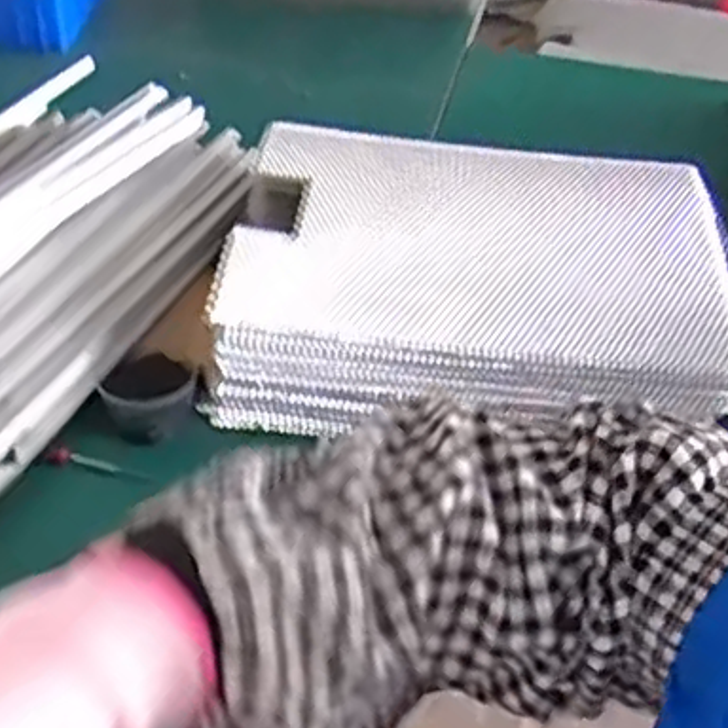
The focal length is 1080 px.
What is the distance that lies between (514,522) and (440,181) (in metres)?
0.541

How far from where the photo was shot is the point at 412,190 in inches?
32.98

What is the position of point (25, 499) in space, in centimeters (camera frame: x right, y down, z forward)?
(-21.8, 8.8, 70.5)

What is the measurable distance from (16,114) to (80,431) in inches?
13.80

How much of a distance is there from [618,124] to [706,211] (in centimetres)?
44.2

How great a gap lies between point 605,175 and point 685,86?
34.7 cm

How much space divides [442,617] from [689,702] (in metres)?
0.076

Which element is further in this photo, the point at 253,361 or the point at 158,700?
the point at 253,361

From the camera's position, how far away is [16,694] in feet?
0.782

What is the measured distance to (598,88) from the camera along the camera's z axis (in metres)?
1.171

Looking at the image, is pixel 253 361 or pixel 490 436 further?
pixel 253 361

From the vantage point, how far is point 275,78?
1.355 m

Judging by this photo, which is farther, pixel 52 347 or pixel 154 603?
pixel 52 347

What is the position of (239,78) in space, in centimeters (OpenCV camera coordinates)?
(-15.4, -35.6, 137.0)

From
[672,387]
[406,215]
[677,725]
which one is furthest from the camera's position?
[406,215]

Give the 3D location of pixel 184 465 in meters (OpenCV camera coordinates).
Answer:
(-0.122, 0.069, 0.739)

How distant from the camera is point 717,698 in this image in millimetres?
300

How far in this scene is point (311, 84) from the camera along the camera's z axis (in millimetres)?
1337

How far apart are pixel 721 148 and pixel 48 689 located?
1019 mm

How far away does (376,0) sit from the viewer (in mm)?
1236

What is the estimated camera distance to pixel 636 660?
0.344 m

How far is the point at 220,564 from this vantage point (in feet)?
0.875

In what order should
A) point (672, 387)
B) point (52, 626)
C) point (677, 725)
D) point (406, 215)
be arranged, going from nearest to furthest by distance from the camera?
point (52, 626), point (677, 725), point (672, 387), point (406, 215)
